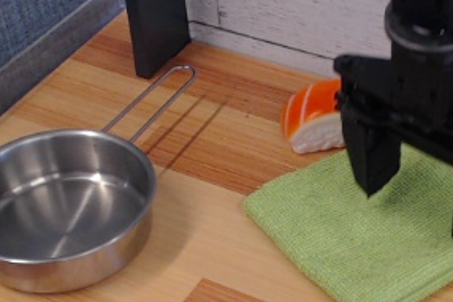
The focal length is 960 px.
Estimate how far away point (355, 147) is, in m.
0.455
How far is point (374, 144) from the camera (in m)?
0.455
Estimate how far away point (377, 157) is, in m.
0.464
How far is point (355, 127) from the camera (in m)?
0.445
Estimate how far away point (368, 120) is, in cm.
44.0
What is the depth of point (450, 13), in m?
0.367
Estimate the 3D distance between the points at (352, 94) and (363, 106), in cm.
1.3
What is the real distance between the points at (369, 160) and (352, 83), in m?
0.038
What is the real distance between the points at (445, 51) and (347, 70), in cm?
7.1
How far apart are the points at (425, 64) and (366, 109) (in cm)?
5.6
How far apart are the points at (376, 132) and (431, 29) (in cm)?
8.2
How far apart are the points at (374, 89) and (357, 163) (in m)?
0.048
